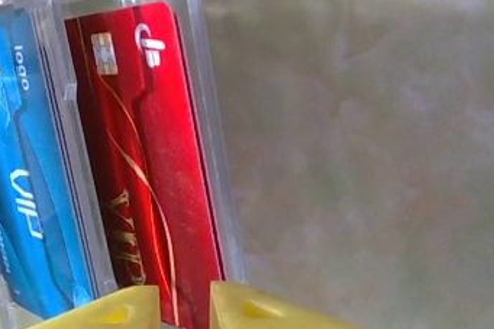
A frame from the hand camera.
1. With the photo rotated by one half turn, is the blue credit card near (2, 81) to the right or left of the red credit card near (128, 52)?
Right
2. Scanning the image from right to left, is the red credit card near (128, 52) passed before the blue credit card near (2, 81)?
Yes
